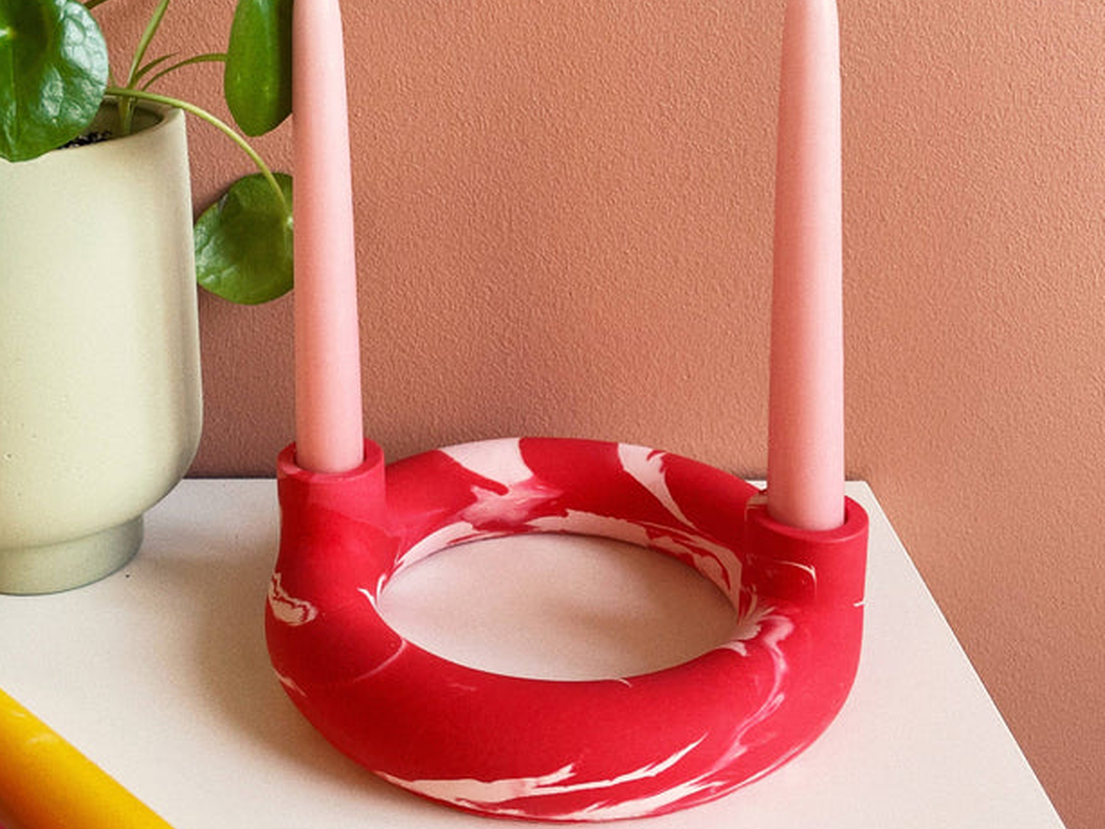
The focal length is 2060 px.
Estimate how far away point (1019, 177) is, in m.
0.757
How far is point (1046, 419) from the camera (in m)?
0.780
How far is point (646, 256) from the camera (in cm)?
77.1
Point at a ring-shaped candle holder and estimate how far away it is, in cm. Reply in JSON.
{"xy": [532, 714], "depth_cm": 58.2}
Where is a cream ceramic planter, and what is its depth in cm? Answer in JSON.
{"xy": [45, 352], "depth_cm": 65.1}
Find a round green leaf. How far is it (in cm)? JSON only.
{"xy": [264, 38], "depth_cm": 63.8}
